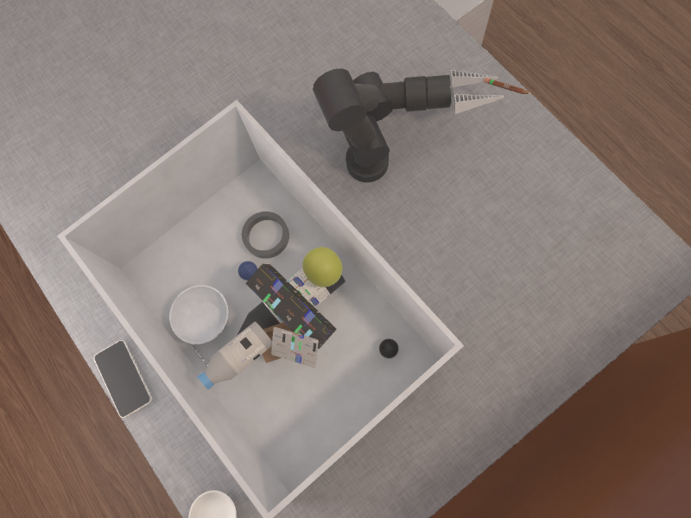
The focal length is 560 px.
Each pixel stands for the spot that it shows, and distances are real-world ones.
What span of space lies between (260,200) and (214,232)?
11.9 centimetres

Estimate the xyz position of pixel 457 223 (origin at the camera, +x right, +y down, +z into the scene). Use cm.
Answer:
(23.5, -7.5, 116.6)

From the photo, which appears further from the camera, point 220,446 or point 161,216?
point 161,216

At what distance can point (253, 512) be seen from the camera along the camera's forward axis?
3.391ft

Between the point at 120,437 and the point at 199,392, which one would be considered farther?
the point at 120,437

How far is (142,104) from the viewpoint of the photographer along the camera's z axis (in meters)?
1.292

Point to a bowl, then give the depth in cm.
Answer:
[199,314], 113.7 cm

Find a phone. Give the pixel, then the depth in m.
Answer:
[123, 379], 1.109 m

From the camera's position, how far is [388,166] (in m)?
1.206

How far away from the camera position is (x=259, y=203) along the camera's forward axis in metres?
1.202

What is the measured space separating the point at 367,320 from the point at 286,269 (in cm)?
20.0

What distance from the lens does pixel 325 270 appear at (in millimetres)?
999

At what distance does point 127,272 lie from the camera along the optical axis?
117.6 centimetres

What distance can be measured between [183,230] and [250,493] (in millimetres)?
586

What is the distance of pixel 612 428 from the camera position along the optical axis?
3.522 feet

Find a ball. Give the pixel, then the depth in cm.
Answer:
[247,269], 112.1 cm

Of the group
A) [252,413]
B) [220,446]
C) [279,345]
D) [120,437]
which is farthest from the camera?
[120,437]

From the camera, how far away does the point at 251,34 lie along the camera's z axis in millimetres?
1327

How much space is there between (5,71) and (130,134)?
37.6 centimetres

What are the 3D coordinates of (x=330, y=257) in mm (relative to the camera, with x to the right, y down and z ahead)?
(-27, -2, 1007)
